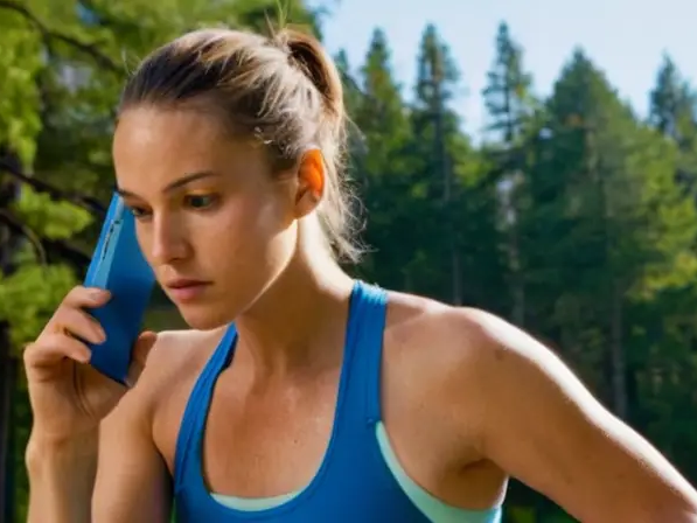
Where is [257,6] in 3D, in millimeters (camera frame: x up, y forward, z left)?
(1138, 5583, 406)

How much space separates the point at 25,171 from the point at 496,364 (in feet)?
24.1

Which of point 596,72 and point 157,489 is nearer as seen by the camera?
point 157,489

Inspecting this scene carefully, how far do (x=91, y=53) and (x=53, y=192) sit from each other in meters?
0.67

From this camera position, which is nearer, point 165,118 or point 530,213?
point 165,118

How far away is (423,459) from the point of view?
1.03 meters

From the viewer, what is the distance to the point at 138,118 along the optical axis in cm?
107

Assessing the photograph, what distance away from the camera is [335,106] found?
1.23 metres

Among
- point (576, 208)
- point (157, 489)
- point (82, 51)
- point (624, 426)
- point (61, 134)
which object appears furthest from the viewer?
point (576, 208)

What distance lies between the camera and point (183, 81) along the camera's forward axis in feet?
3.49

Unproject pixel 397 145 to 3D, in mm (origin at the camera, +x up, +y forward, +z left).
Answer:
(1742, 18743, -736)

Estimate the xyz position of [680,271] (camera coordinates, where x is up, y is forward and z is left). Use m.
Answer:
(-0.16, 19.65, -5.23)

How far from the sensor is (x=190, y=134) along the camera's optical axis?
1.05 metres

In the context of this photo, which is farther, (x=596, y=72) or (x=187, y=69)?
(x=596, y=72)

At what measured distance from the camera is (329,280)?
1167mm

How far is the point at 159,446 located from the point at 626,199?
1880cm

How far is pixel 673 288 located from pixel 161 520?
19.2 metres

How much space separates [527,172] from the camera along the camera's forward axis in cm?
2056

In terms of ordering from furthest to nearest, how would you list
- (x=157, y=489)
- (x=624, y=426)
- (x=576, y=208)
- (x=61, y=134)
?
(x=576, y=208)
(x=61, y=134)
(x=157, y=489)
(x=624, y=426)

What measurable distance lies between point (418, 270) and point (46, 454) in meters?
17.6

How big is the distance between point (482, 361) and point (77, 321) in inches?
16.1

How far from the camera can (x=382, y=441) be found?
1.04 m

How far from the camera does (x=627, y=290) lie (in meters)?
19.7
